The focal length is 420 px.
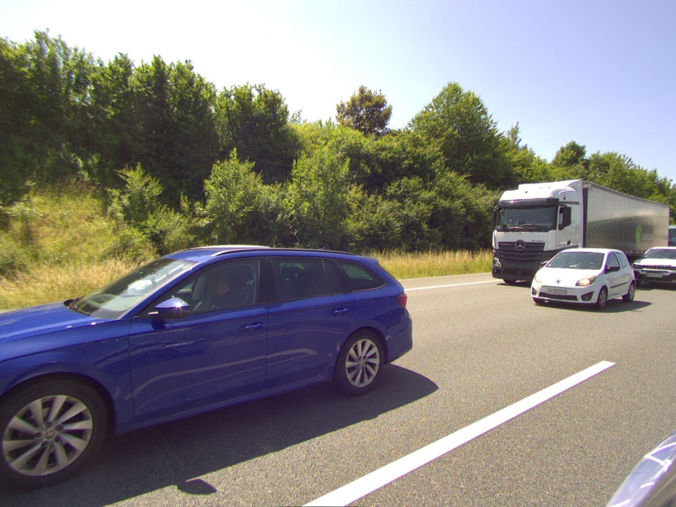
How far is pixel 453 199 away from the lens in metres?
29.3

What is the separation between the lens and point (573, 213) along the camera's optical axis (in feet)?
52.3

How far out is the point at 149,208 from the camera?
17744mm

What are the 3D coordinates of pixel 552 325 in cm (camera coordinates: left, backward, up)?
(-411, -821, -132)

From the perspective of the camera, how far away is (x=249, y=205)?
2027 centimetres

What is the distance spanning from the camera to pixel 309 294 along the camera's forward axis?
406 cm

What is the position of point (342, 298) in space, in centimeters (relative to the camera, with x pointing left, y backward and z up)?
(-4, -413, -42)

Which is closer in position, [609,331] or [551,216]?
[609,331]

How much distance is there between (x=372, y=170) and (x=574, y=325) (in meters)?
22.7

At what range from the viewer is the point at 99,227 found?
16.9 m

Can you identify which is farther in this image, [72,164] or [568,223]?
[72,164]

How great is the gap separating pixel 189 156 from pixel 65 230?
8.75 metres

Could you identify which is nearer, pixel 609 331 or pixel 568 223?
pixel 609 331

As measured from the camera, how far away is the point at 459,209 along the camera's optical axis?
1124 inches

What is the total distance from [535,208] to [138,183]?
1675cm

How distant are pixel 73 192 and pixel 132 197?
3.42 meters

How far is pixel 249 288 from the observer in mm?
3974

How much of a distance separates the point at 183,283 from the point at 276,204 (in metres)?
18.7

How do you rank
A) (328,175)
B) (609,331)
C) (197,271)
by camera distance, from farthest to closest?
(328,175) > (609,331) > (197,271)

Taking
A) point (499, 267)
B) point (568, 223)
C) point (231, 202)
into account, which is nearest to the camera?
point (568, 223)

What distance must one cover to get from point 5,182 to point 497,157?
32754 millimetres

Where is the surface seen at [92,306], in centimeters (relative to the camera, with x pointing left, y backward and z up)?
(205, -343, -42)

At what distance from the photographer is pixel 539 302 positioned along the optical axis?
36.8 feet
